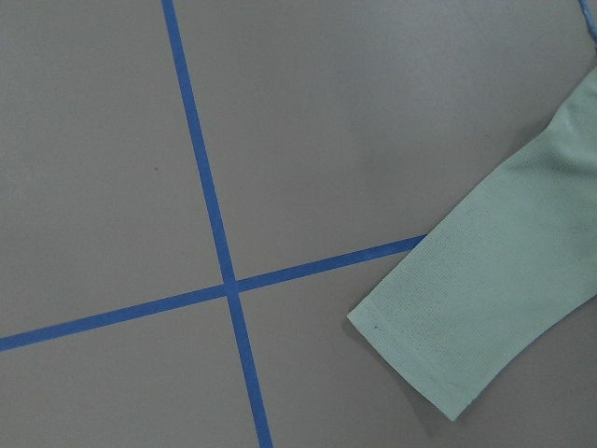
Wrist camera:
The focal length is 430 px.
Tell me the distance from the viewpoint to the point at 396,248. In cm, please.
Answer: 37.7 cm
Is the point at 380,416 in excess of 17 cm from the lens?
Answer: yes
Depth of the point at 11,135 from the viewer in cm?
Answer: 36.4 cm
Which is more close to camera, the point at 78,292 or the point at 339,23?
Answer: the point at 78,292
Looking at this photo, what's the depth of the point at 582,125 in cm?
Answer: 40.8 cm
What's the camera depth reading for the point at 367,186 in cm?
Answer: 38.3 cm
